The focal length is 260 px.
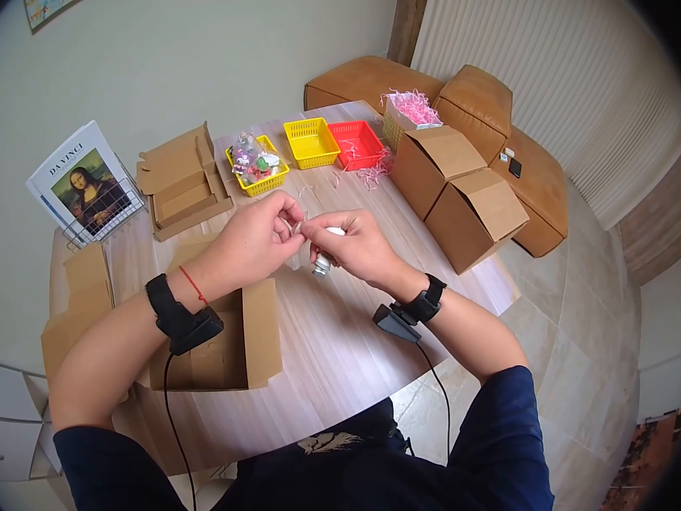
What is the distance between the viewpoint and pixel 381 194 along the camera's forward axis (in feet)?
2.066

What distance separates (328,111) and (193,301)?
0.768 meters

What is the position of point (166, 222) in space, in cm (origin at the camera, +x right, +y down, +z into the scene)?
(-38.6, -7.6, 49.4)

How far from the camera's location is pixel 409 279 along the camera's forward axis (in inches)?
12.09

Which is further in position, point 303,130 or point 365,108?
point 365,108

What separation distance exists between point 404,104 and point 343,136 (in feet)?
0.661

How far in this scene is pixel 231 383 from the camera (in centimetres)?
40.3

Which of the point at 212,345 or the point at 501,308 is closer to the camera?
the point at 212,345

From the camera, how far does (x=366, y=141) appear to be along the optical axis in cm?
70.4

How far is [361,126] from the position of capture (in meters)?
0.676

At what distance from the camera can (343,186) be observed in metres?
0.624

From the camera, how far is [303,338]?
0.466 metres

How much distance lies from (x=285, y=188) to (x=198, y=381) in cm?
47.0

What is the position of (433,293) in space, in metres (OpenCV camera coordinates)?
(0.115, 0.046, 0.308)

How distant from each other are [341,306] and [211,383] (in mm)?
288

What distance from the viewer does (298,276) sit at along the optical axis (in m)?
0.516

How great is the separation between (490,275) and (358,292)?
1.101 ft

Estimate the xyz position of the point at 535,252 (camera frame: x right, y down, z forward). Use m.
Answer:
(1.352, -0.028, 1.452)

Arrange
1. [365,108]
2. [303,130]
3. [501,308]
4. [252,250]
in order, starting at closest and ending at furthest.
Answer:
[252,250] → [501,308] → [303,130] → [365,108]

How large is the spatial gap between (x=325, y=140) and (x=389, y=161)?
0.178 m

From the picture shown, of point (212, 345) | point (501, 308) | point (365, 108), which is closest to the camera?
point (212, 345)

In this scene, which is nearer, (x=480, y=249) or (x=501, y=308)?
(x=480, y=249)

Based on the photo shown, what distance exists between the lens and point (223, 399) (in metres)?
0.392
